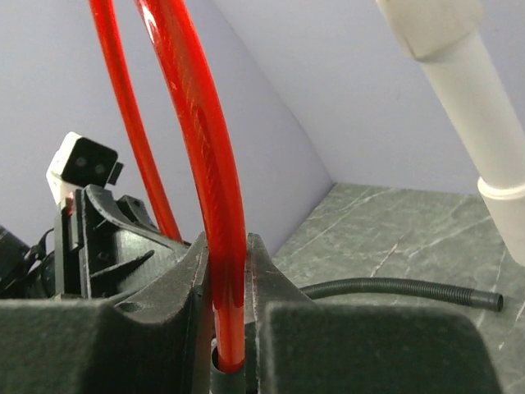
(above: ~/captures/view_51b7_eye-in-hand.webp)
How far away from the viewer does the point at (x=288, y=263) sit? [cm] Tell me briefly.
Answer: Roughly 81.8 cm.
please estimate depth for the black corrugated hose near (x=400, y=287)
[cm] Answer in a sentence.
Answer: The camera is 57.5 cm from the black corrugated hose near (x=400, y=287).
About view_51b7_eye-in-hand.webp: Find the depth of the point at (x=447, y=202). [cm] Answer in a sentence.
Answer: The point at (x=447, y=202) sits about 67.7 cm away.
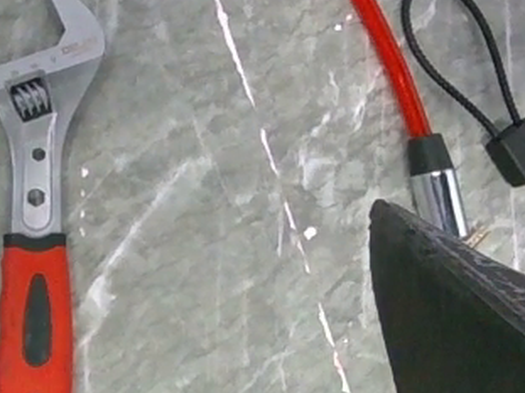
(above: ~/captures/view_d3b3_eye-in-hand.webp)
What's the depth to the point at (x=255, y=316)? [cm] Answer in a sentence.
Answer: It's about 39.2 cm away.
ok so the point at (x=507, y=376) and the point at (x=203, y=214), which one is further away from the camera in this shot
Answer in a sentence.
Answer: I think the point at (x=203, y=214).
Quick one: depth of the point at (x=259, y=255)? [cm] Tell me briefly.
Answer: Roughly 39.6 cm from the viewpoint.
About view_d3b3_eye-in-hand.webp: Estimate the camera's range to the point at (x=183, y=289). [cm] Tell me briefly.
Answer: Around 37.7 cm.
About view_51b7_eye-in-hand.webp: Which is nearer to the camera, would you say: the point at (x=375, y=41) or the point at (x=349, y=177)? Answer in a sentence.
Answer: That's the point at (x=375, y=41).
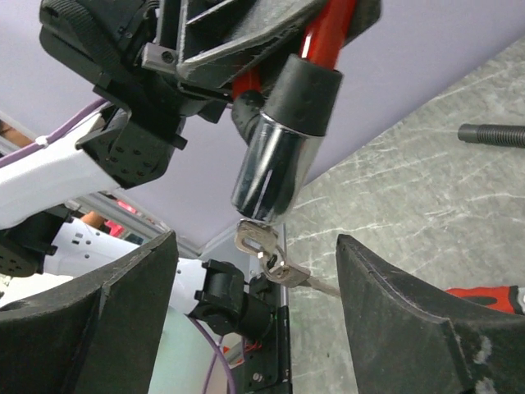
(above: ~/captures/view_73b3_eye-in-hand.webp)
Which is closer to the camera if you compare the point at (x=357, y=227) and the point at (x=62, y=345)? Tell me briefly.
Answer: Looks like the point at (x=62, y=345).
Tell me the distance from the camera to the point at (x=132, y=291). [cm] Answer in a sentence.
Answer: The camera is 10.0 cm from the point at (x=132, y=291).
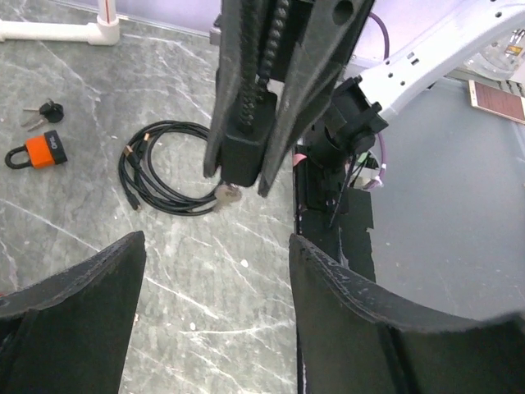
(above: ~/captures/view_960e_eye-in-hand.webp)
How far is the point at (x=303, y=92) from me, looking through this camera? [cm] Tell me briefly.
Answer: Estimated at 15.0 cm.
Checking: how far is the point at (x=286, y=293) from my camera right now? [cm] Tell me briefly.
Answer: 48.1 cm or so.
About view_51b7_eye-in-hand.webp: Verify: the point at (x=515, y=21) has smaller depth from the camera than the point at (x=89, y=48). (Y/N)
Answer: Y
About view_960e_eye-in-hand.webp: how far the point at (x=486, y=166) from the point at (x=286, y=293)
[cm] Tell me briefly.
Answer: Looks like 50.4 cm.
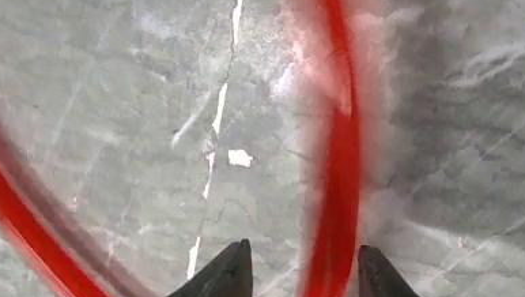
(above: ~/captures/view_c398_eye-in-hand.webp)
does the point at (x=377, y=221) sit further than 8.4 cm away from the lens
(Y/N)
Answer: Y
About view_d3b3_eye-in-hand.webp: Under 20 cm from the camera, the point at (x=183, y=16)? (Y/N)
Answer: N
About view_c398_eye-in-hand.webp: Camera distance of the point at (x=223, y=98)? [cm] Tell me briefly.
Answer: Estimated at 16.9 cm.
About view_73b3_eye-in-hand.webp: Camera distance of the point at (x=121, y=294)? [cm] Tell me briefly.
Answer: Somewhere near 9.2 cm.
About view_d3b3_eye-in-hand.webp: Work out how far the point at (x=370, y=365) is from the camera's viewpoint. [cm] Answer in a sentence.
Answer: That's 41.8 cm.
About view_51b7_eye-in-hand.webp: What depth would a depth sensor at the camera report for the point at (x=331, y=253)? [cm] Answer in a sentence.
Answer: The camera is 75.8 cm from the point at (x=331, y=253).
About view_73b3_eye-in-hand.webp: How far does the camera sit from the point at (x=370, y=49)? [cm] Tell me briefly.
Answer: Roughly 56.7 cm.
